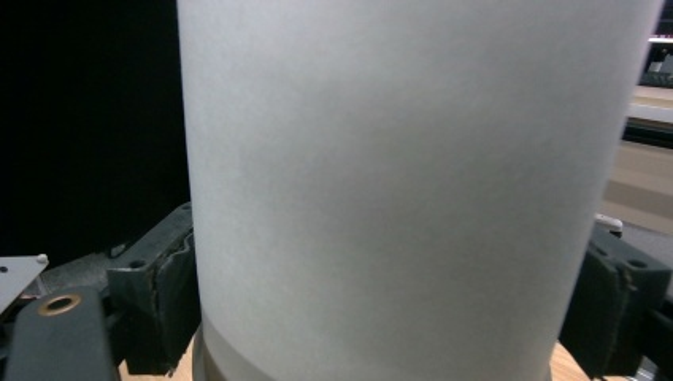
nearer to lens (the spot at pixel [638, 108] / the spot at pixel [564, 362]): The spot at pixel [564, 362].
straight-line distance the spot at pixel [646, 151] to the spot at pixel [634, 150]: 3.1 centimeters.
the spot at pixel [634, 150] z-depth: 110.4 centimeters.
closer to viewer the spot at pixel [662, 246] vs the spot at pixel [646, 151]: The spot at pixel [646, 151].
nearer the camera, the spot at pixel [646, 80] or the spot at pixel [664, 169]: The spot at pixel [664, 169].
